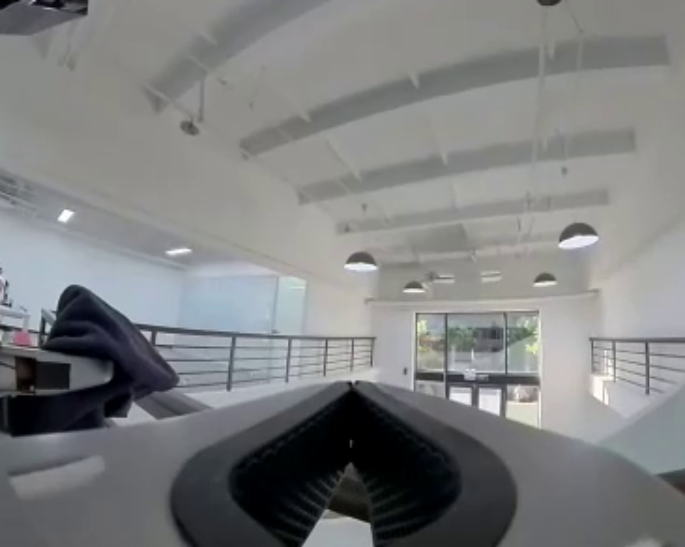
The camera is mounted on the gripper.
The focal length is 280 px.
**Question:** How far is the point at (466, 295) to the point at (356, 145)? [m]
**Answer:** About 4.43 m, straight-line.

**Question:** Between the point at (356, 145) and the point at (498, 17), what's closest to the camera?
**Answer:** That's the point at (498, 17).

**Question:** hey which is further back, the point at (457, 154) or the point at (524, 364)
**Answer:** Looks like the point at (524, 364).

**Question:** How far is it from the point at (596, 315) over to the point at (457, 154)? [m]
**Answer:** My estimate is 4.93 m.

**Question:** Along the viewing direction, how far away is the point at (596, 315)? [m]
**Answer:** Looks like 4.85 m.

